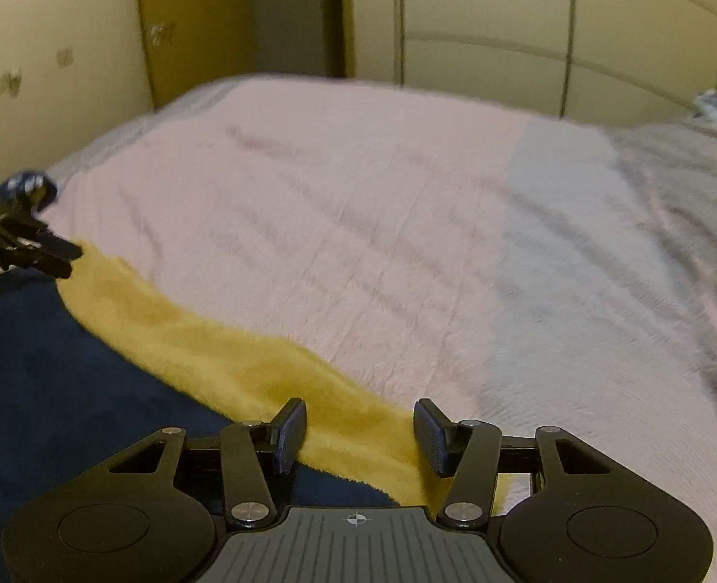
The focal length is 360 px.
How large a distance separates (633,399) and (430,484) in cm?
13.9

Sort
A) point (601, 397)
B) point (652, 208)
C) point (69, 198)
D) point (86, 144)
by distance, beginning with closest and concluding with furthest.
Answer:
point (601, 397) < point (652, 208) < point (69, 198) < point (86, 144)

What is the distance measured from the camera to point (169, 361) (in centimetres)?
15.8

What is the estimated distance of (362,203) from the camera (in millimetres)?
340

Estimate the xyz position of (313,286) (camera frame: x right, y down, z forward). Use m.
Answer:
(-0.031, -0.003, 0.243)

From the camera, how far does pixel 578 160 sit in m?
0.447

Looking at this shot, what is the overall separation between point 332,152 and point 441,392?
374 millimetres

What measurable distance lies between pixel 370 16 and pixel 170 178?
1706mm

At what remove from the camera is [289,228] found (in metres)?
0.312

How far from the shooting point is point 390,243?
284 millimetres

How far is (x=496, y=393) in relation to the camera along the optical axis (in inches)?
6.60

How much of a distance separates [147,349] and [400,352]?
0.451 feet

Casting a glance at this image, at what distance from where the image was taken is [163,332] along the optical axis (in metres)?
0.178

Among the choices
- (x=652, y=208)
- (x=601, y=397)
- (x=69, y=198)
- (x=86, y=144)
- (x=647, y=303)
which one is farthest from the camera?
(x=86, y=144)

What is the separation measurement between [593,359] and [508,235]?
0.460 feet

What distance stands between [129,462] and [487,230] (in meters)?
0.299

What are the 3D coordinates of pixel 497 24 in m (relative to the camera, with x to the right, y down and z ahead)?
(0.661, -1.306, 1.293)

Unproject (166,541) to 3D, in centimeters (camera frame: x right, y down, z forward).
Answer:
(-3.1, 3.9, 4.1)

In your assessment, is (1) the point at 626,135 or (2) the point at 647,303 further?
(1) the point at 626,135

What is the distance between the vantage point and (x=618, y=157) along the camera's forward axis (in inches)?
18.85

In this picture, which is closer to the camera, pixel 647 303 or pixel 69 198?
pixel 647 303

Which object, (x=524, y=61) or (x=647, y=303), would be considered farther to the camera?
(x=524, y=61)

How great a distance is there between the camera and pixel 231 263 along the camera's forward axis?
271 mm
